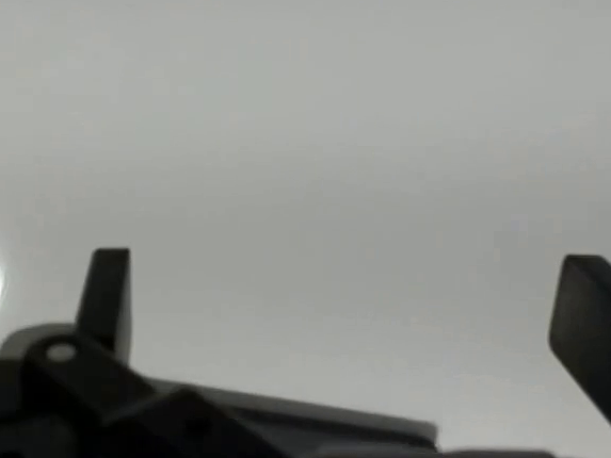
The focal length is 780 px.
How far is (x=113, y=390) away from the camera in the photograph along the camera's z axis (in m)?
0.105

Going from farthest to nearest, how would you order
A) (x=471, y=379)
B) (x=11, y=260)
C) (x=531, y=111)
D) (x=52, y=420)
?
1. (x=471, y=379)
2. (x=531, y=111)
3. (x=11, y=260)
4. (x=52, y=420)

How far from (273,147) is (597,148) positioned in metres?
0.181

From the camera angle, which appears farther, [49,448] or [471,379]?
[471,379]

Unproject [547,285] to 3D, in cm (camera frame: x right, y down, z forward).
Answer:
(13.8, 3.2, 47.7)

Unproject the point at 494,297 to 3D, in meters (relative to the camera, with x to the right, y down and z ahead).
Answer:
(0.107, 0.039, 0.470)

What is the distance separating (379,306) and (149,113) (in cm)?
17.3

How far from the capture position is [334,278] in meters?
0.434

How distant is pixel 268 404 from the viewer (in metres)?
0.458

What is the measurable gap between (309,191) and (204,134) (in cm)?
6.5

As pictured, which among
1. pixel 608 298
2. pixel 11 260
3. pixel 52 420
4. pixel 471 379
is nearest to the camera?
pixel 52 420

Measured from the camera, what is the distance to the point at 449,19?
1.271ft

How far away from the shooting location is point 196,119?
37.2 centimetres

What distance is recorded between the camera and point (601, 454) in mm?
553

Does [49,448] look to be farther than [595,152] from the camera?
No

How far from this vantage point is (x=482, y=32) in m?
0.395

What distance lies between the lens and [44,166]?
359 mm

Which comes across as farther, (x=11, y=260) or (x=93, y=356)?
(x=11, y=260)

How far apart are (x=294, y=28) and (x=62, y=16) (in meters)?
0.107

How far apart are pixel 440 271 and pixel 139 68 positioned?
0.205m

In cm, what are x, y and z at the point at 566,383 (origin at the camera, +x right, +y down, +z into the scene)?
(16.0, 9.6, 51.6)

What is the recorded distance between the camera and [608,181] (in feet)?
1.498

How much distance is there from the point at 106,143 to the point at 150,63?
4.4cm
